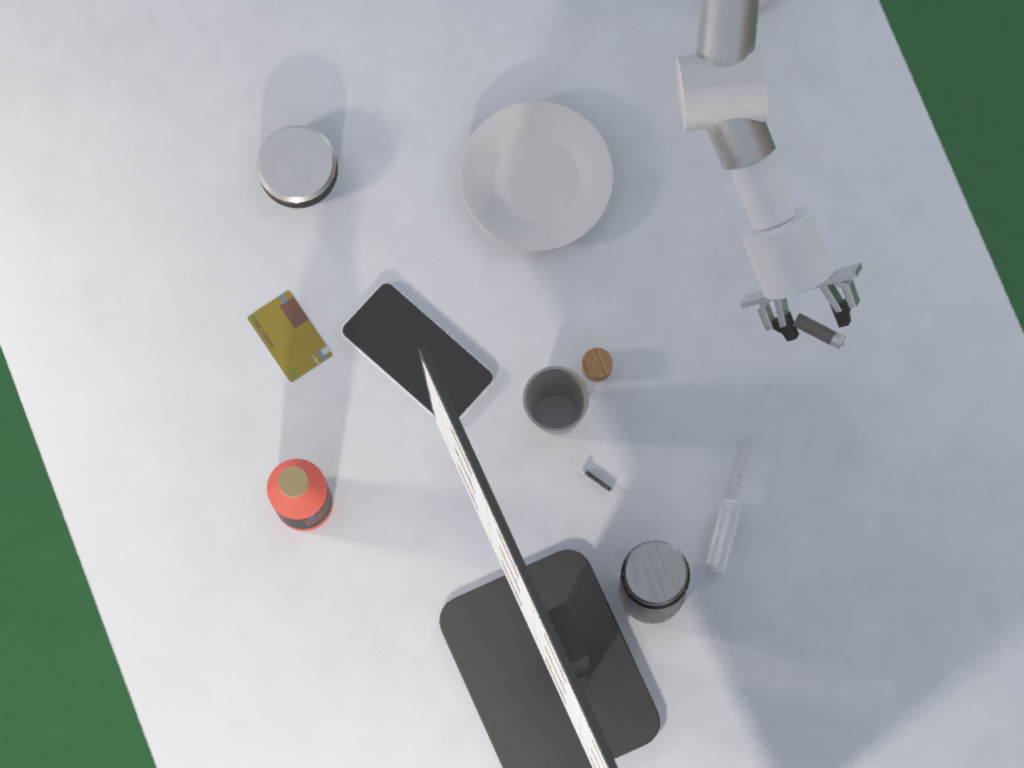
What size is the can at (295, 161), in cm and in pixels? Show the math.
Physical span ≈ 8.8 cm
Opposite edges: (286, 127), (308, 206)
Span in pixels = √((308 − 286)² + (206 − 127)²) = 82 px
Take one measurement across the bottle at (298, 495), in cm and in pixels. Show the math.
Physical span ≈ 5.9 cm
Opposite edges: (274, 508), (326, 482)
Span in pixels = √((326 − 274)² + (508 − 482)²) = 58 px
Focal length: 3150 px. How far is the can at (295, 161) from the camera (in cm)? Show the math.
Distance from the camera = focal length × physical span ÷ span in pixels = 3150 × 8.8 ÷ 82 = 338.0 cm
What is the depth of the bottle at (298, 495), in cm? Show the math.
Distance from the camera = focal length × physical span ÷ span in pixels = 3150 × 5.9 ÷ 58 = 320.4 cm
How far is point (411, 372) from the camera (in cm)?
332.1
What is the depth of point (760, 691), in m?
3.259
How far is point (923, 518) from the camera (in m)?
3.290
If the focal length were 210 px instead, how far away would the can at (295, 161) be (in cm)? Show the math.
Distance from the camera = focal length × physical span ÷ span in pixels = 210 × 8.8 ÷ 82 = 22.5 cm
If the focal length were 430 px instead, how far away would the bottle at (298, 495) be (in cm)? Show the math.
Distance from the camera = focal length × physical span ÷ span in pixels = 430 × 5.9 ÷ 58 = 43.7 cm
